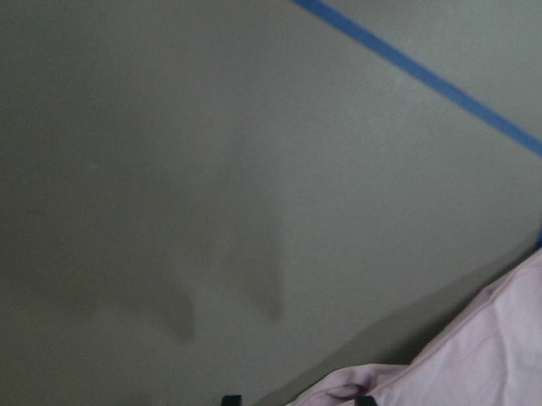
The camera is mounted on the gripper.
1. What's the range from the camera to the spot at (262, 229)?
About 208 millimeters
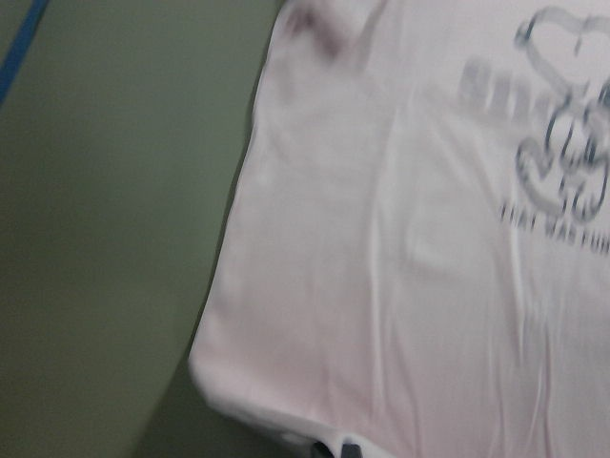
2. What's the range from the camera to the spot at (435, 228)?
About 330 millimeters
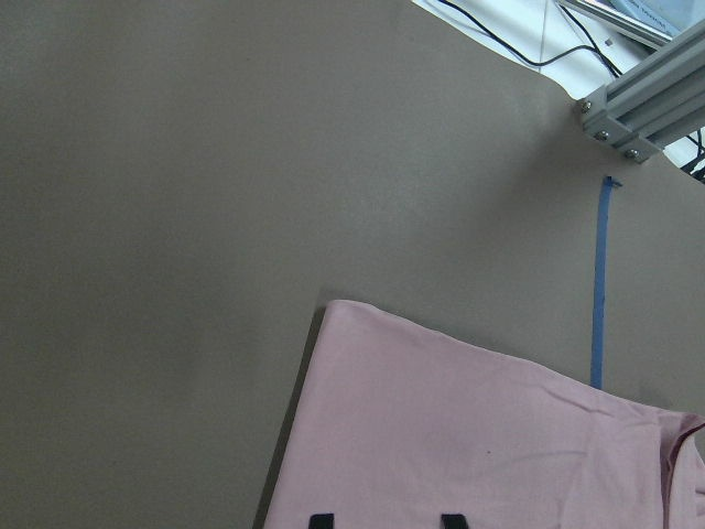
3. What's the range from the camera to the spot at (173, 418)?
About 225 millimeters
